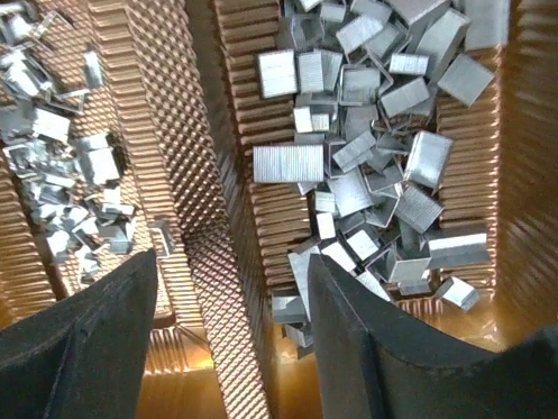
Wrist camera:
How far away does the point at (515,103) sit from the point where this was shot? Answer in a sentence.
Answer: In this image, the depth of the point at (515,103) is roughly 16.5 centimeters.
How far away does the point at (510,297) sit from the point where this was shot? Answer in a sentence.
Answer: In this image, the depth of the point at (510,297) is roughly 19.3 centimeters.
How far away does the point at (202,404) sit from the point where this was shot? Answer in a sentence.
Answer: In this image, the depth of the point at (202,404) is roughly 19.7 centimeters.
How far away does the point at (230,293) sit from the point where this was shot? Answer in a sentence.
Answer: In this image, the depth of the point at (230,293) is roughly 15.4 centimeters.
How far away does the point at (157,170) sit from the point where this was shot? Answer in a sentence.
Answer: In this image, the depth of the point at (157,170) is roughly 17.6 centimeters.
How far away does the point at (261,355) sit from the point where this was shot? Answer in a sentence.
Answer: In this image, the depth of the point at (261,355) is roughly 17.1 centimeters.
